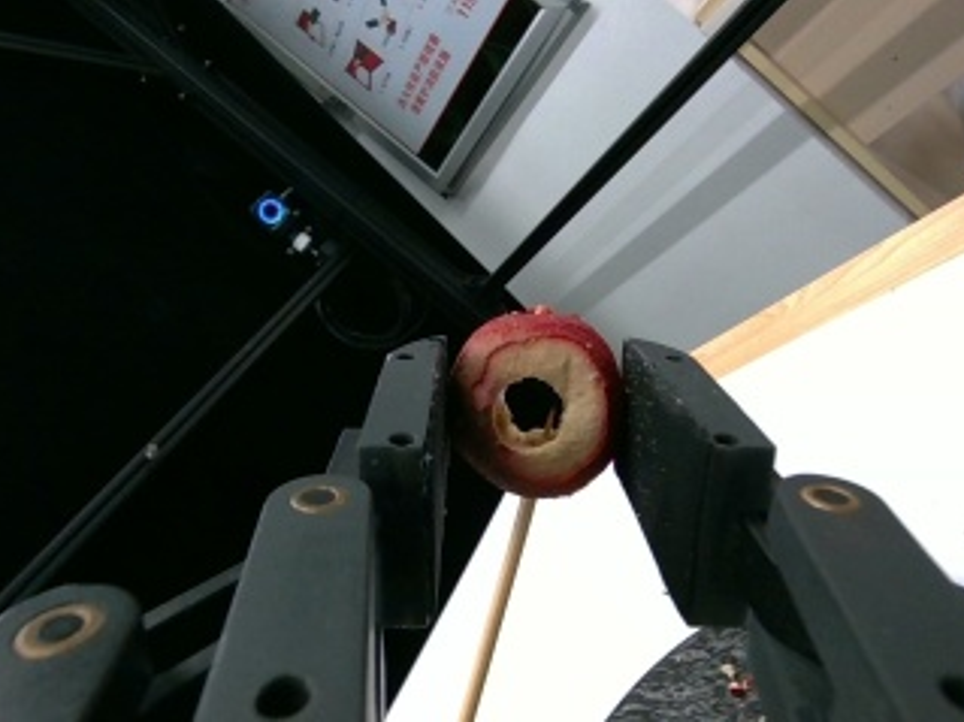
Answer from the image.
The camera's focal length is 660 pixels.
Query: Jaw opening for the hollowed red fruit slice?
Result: 1.0 inches.
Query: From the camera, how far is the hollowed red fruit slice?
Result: 4.2 inches.
